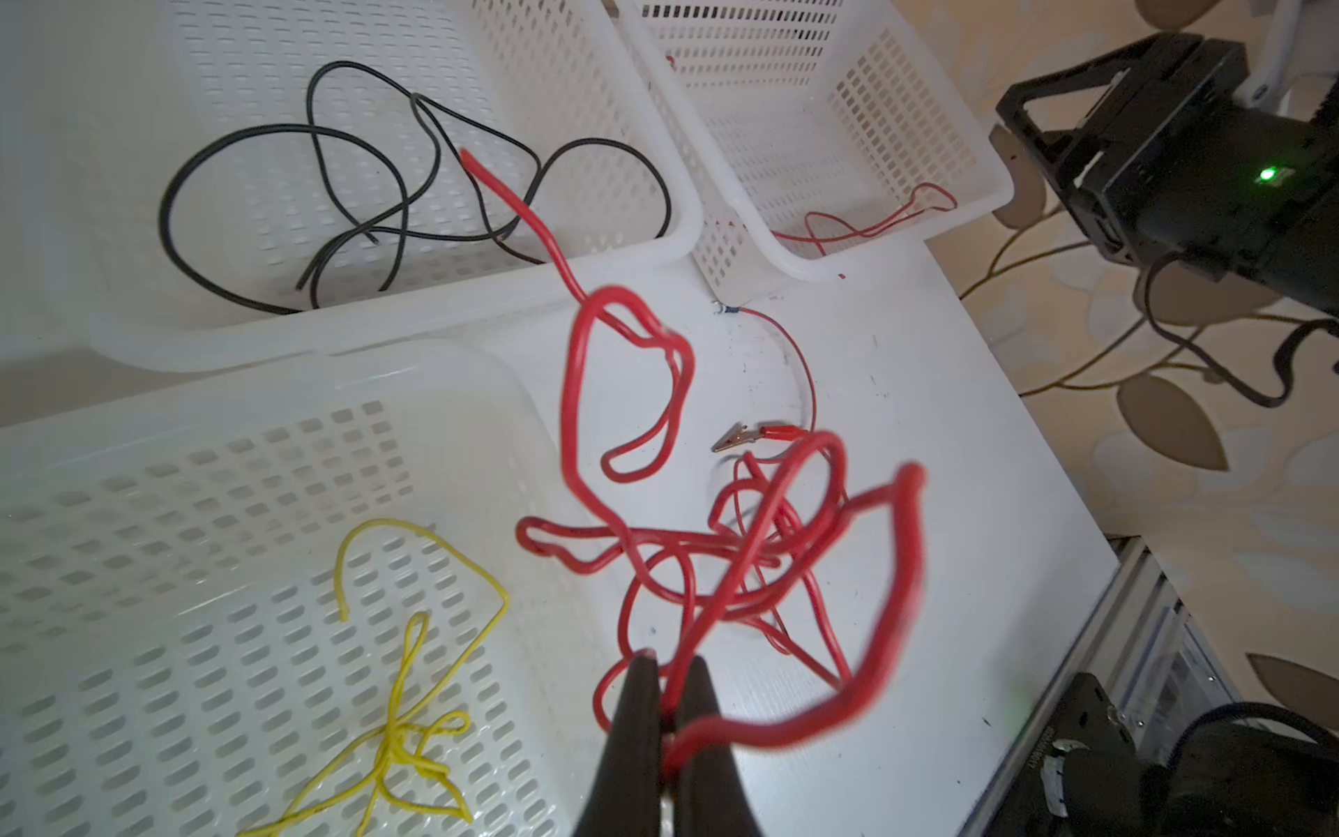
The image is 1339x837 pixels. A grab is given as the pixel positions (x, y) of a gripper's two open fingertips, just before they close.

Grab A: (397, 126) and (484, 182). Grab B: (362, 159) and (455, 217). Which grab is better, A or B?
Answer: B

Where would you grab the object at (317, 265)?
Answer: [[356, 192], [453, 247]]

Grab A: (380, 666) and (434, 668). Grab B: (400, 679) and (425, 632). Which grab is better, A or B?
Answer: A

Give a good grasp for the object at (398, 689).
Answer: [[380, 650], [441, 663]]

